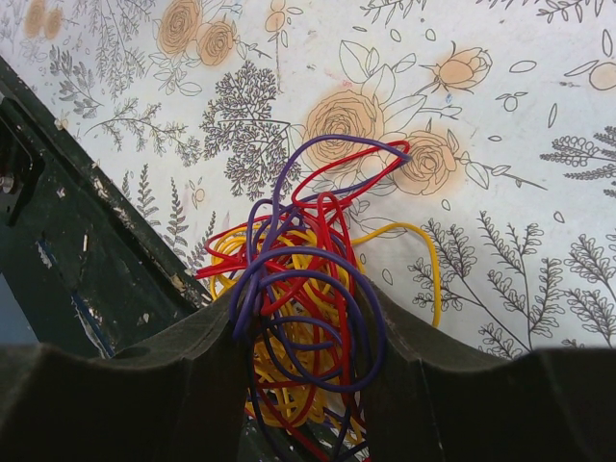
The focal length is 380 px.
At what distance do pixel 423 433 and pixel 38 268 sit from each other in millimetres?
343

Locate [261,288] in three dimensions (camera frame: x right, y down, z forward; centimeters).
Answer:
(-1.5, 1.7, 12.3)

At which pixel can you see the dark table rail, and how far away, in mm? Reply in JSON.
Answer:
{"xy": [87, 250], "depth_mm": 276}

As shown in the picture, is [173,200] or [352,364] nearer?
[352,364]

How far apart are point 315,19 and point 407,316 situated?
15.7 centimetres

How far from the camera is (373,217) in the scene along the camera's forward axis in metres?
0.161

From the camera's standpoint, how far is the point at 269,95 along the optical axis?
197mm

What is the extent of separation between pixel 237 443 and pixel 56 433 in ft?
0.256

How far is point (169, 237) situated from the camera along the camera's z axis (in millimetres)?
226

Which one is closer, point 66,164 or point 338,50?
point 338,50

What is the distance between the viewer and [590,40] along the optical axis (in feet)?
0.417

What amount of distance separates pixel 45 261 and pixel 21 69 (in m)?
0.194

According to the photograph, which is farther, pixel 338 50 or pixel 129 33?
pixel 129 33

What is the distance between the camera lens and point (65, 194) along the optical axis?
30.1cm

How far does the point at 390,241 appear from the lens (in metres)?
0.157

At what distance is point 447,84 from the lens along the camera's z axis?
0.150 m

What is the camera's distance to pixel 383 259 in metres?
0.158

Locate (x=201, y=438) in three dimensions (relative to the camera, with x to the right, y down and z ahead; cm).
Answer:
(-2.0, 3.9, 7.1)
